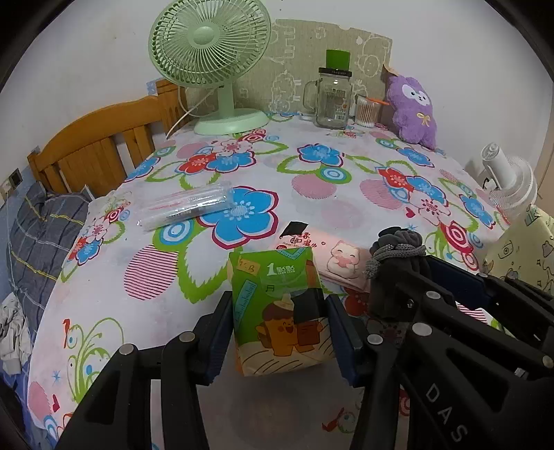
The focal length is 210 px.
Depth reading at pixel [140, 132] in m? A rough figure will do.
About 0.48 meters
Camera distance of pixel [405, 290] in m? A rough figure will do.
About 0.09 meters
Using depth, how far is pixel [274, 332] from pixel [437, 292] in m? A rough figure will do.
About 0.08 meters
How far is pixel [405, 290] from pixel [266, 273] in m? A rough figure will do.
About 0.07 meters
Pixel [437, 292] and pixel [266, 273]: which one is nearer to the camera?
Pixel [437, 292]
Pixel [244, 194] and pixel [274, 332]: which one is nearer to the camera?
Pixel [274, 332]
